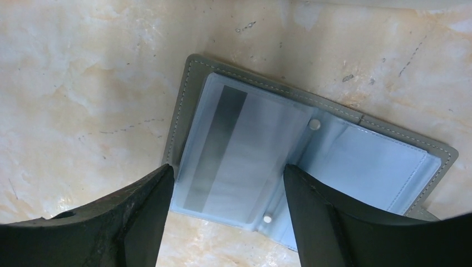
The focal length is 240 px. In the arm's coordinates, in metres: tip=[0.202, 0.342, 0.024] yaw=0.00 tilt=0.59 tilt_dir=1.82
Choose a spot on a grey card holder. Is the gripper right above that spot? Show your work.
Grey card holder: at (252, 125)
Where the gripper would land: (230, 166)
Error right in the image ~ 0.013 m
Error up in the image ~ 0.027 m
Image right, in the arm's axes = (cos(yaw), sin(yaw)) = (cos(0.00), sin(0.00)) = (1.000, 0.000)
Image up, in the arm's axes = (-sin(yaw), cos(yaw)) = (0.000, 1.000)
Move = error right * image right + error up * image up = 0.013 * (1.000, 0.000) + 0.027 * (0.000, 1.000) = (0.013, 0.027) m
Goal = tip + move = (0.202, 0.342) + (0.013, 0.027) = (0.215, 0.369) m
Distance to move = sqrt(0.013**2 + 0.027**2) = 0.030 m
Lined up (within 0.02 m)? 0.030 >= 0.02, so no
